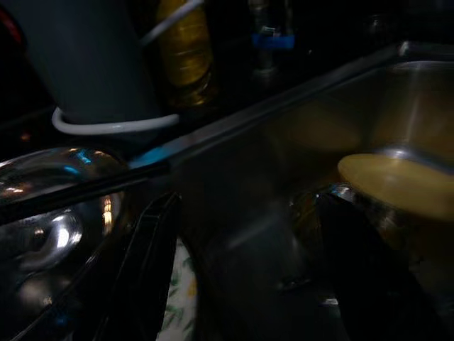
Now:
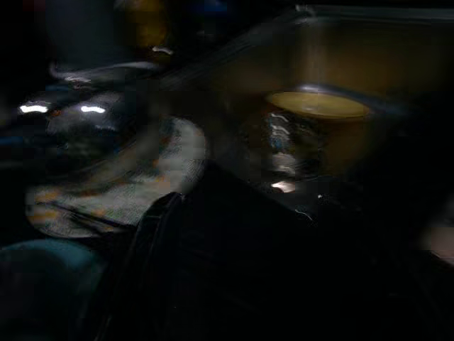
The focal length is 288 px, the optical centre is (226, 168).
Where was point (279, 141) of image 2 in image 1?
hidden
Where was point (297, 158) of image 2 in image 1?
hidden
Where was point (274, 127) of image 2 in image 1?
hidden
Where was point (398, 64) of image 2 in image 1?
out of view
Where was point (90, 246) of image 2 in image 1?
out of view
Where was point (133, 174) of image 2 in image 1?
out of view
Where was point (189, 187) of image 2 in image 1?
out of view
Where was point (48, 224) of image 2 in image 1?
out of view
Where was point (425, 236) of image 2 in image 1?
out of view
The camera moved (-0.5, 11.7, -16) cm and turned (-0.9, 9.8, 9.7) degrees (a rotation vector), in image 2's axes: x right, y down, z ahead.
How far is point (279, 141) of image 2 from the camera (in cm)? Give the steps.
Same point in image 1: hidden, so can't triangulate
Depth ≈ 63.9 cm
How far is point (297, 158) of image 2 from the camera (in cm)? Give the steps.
Same point in image 1: hidden, so can't triangulate
Depth ≈ 60.6 cm
